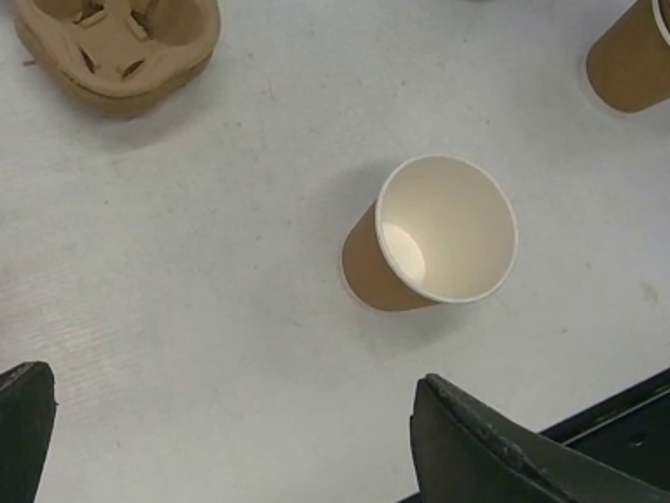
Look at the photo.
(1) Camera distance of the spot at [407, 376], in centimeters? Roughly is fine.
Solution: Maybe 46 cm.
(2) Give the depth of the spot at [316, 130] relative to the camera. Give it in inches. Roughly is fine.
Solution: It's about 19 in away.
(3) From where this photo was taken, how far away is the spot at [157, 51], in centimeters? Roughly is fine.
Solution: Estimated at 39 cm.
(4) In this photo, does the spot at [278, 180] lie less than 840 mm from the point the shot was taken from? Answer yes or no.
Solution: Yes
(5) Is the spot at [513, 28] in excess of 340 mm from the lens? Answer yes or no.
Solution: Yes
